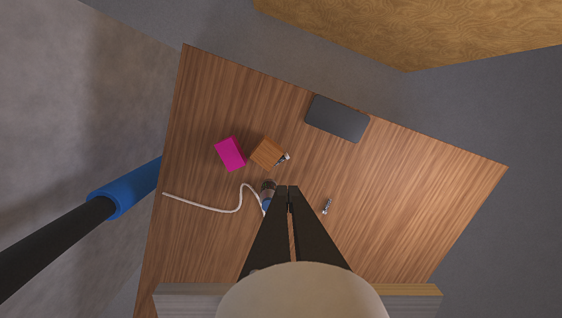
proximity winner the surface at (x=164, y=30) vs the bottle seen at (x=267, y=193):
The bottle seen at (x=267, y=193)
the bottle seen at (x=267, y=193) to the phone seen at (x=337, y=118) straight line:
0.244 metres
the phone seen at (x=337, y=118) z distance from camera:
0.476 metres
